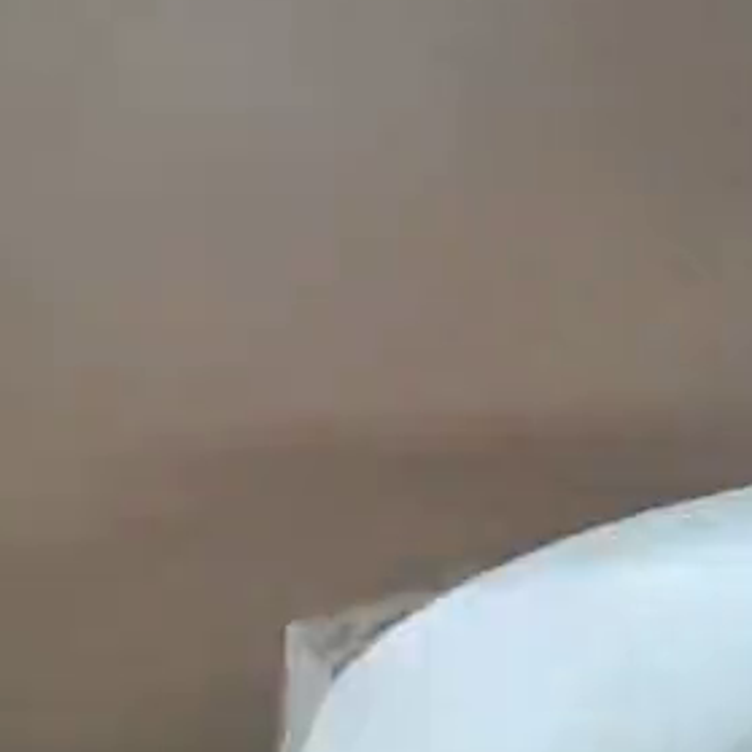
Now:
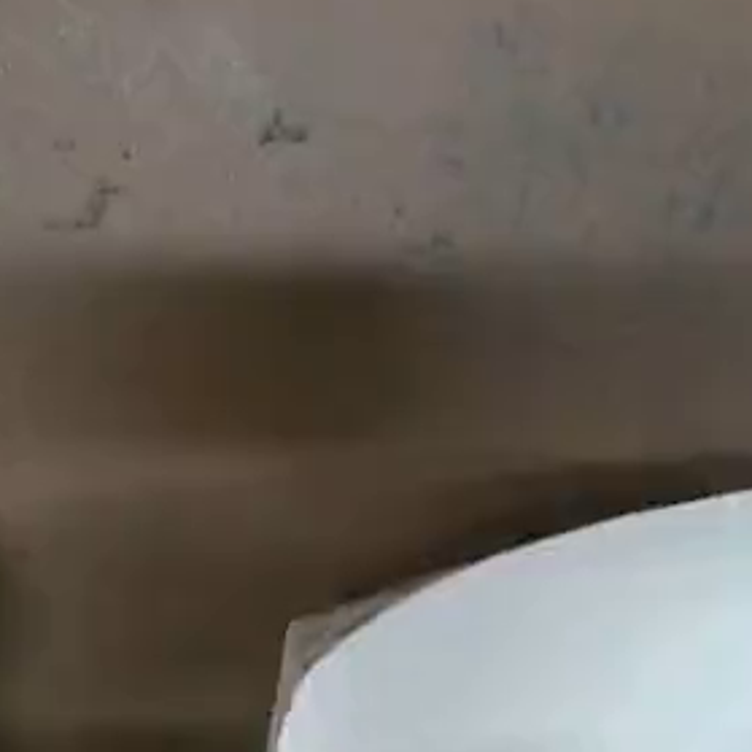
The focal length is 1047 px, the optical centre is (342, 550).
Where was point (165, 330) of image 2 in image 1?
out of view
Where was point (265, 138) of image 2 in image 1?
out of view
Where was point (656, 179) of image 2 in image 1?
out of view
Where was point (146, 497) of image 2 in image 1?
out of view
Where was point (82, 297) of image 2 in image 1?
out of view
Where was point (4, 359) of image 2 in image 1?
out of view
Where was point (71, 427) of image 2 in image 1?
out of view
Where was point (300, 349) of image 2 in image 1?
out of view
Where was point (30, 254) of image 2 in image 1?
out of view
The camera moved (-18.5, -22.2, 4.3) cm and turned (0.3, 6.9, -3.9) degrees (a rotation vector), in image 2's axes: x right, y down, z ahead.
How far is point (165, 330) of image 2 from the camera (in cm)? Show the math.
Match in image 1: out of view, so can't triangulate
Estimated depth ≈ 18.1 cm
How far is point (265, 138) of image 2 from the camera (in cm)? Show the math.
Match in image 1: out of view, so can't triangulate
Estimated depth ≈ 17.3 cm
